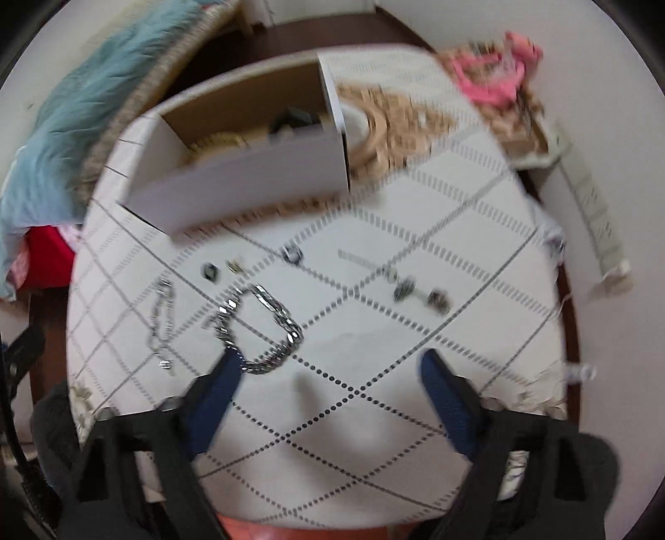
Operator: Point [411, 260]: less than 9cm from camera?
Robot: nope
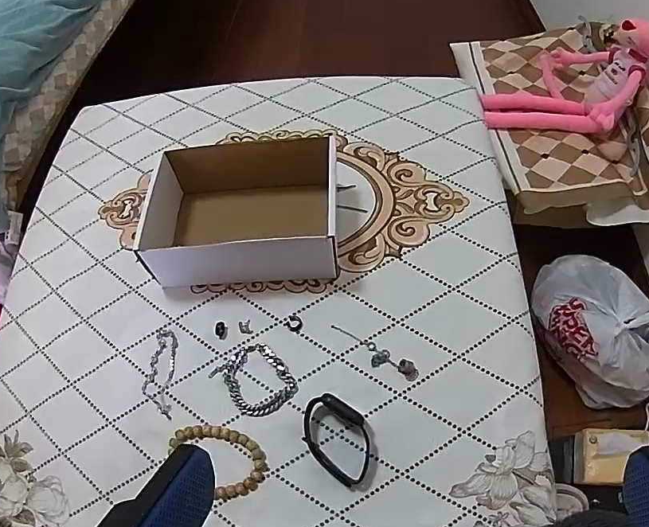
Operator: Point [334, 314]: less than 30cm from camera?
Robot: nope
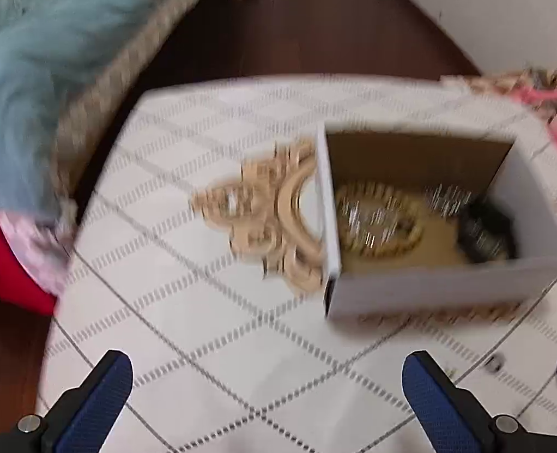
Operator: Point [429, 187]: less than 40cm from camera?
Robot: yep
